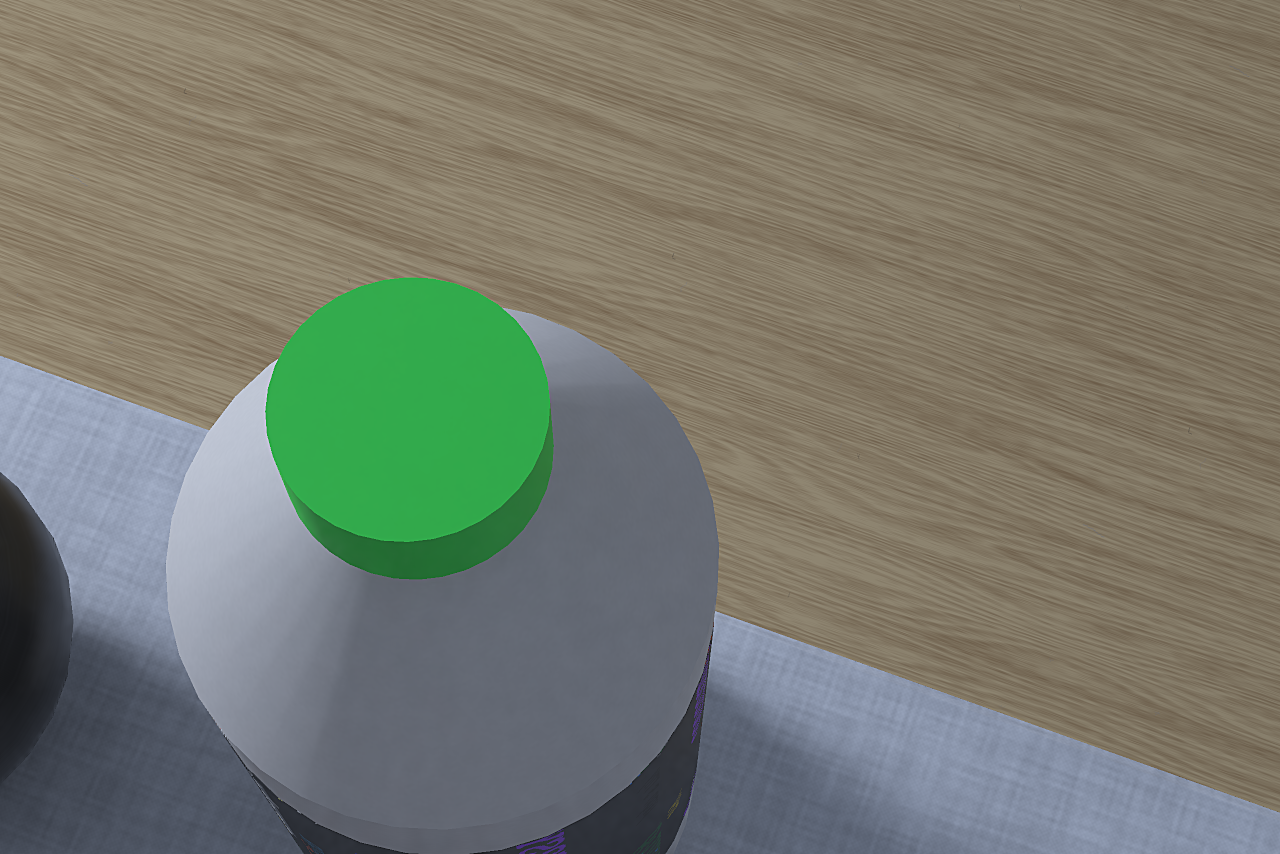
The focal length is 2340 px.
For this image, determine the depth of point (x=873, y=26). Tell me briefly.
Roughly 1399 mm from the viewpoint.
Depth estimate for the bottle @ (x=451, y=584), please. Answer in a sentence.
It's roughly 260 mm from the lens.
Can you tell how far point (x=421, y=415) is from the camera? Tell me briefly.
246 mm.
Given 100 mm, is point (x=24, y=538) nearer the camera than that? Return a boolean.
False
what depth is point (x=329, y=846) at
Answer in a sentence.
Its depth is about 312 mm.
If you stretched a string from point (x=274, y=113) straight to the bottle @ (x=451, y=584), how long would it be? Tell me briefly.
roughly 1150 mm
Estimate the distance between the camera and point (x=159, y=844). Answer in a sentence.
It's roughly 396 mm from the lens.
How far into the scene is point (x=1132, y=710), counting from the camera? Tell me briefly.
Roughly 1248 mm.
